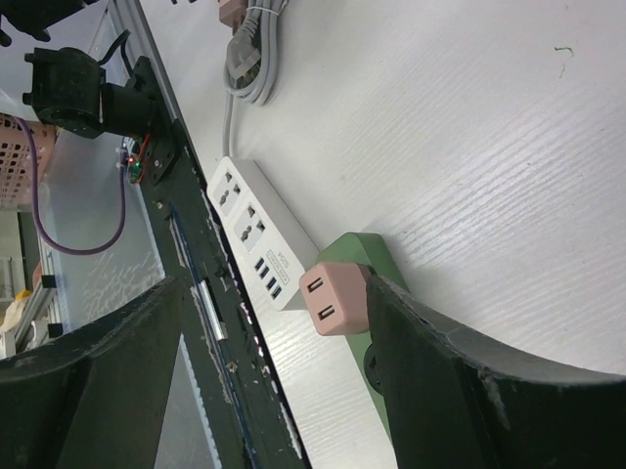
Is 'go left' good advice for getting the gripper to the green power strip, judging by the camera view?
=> no
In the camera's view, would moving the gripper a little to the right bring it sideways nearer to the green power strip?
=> yes
